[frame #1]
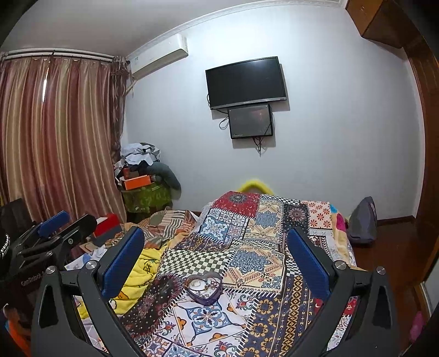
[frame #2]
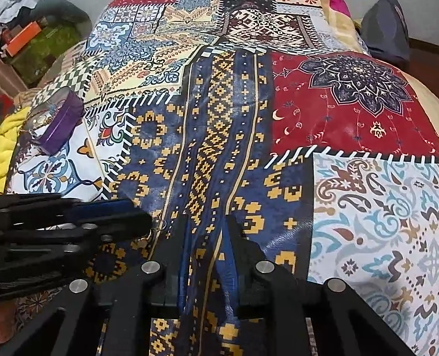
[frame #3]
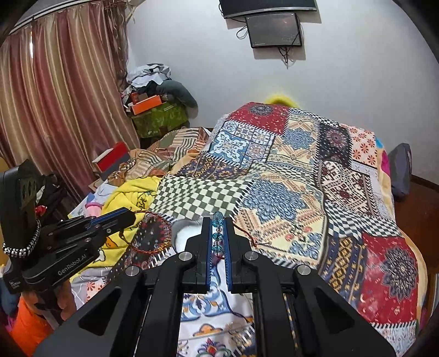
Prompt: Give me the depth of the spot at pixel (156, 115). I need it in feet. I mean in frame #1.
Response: Around 6 feet.

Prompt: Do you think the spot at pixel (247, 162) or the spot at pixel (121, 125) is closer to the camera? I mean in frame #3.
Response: That would be the spot at pixel (247, 162).

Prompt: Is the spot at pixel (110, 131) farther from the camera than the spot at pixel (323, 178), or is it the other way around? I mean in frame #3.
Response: That would be the spot at pixel (110, 131).

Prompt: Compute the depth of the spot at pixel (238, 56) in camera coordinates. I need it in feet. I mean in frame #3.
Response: About 4 feet.

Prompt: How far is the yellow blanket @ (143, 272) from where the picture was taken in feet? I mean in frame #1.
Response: It's roughly 2 feet from the lens.

